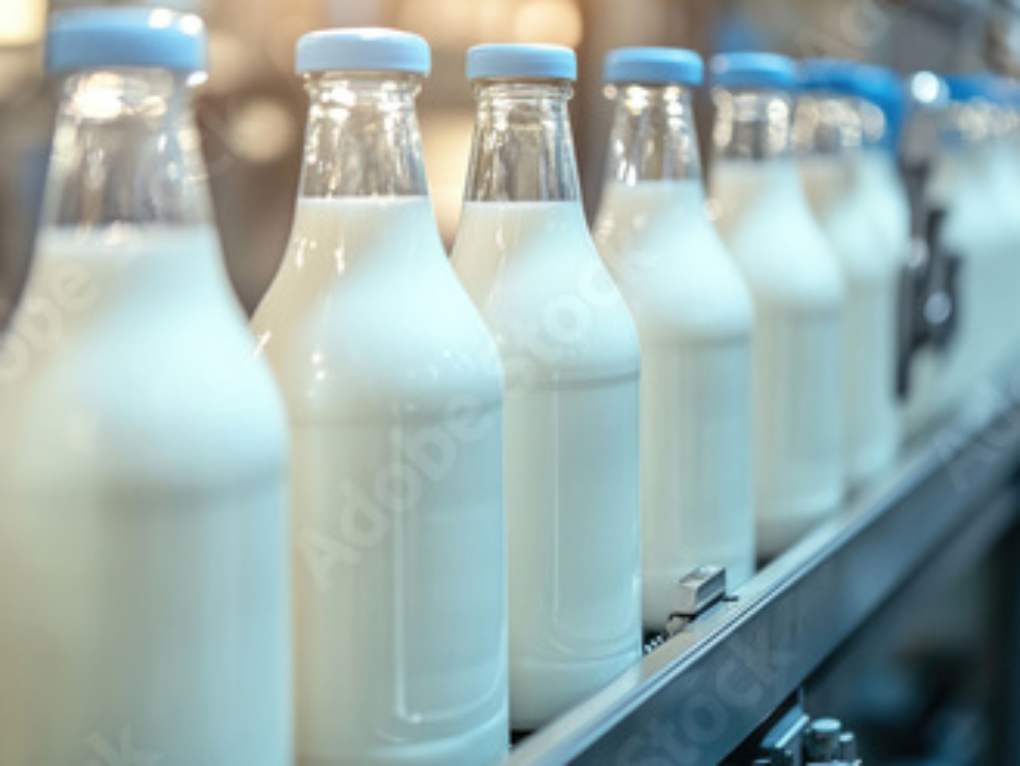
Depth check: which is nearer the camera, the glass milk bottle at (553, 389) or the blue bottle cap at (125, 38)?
blue bottle cap
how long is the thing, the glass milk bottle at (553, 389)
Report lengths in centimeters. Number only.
22.9
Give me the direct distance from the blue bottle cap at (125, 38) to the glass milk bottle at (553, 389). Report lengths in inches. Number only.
9.3
